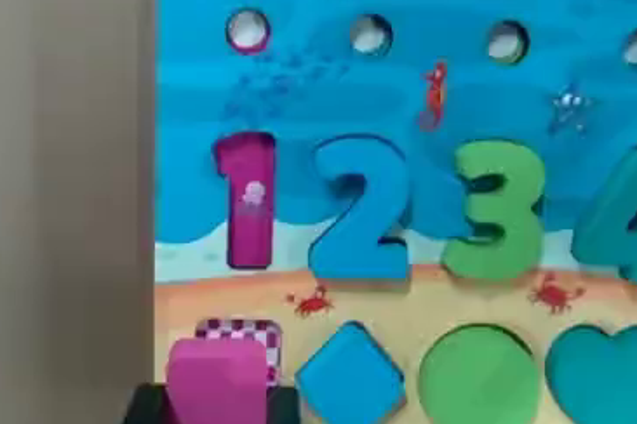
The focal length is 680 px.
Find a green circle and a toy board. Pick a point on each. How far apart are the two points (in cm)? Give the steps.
Green circle: pixel (479, 376), depth ≈ 20.4 cm
Toy board: pixel (482, 80), depth ≈ 19.7 cm
Offset across the image ≈ 8.8 cm
Depth offset = 20.4 − 19.7 = 0.7 cm
Total distance = √(offset across the image² + depth offset²) = √(8.8² + 0.7²) = 8.8 cm
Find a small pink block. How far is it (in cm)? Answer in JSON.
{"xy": [214, 376], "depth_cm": 14.9}
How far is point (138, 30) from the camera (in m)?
0.195
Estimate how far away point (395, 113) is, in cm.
19.7
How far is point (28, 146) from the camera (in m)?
0.199
